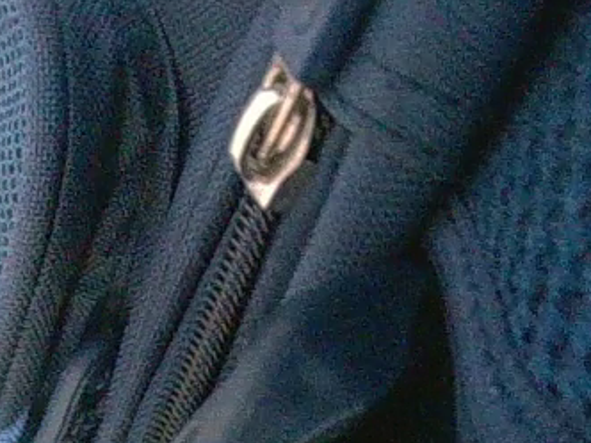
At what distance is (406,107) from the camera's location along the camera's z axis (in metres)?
0.07

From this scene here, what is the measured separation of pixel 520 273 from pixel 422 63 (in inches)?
0.85

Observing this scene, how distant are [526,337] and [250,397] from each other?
24 mm

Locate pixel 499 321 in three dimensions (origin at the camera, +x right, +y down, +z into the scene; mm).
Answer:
(18, 9, 62)

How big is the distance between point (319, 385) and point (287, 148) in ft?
0.10

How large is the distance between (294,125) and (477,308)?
29 mm

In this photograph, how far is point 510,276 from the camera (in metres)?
0.06

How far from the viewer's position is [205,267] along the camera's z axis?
0.09 meters

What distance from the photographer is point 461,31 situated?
0.216ft

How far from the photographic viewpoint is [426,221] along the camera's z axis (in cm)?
7.2

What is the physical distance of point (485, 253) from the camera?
6.6cm

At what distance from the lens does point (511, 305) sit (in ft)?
0.20

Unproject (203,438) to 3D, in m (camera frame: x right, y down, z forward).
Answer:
(-0.009, 0.020, 0.064)

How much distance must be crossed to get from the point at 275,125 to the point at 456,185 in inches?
0.85

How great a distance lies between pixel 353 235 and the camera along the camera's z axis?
0.07 meters

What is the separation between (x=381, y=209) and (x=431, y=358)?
16 millimetres

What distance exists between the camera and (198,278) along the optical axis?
9.4cm

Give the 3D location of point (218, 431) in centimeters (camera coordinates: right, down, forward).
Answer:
(-0.7, 1.9, 6.3)
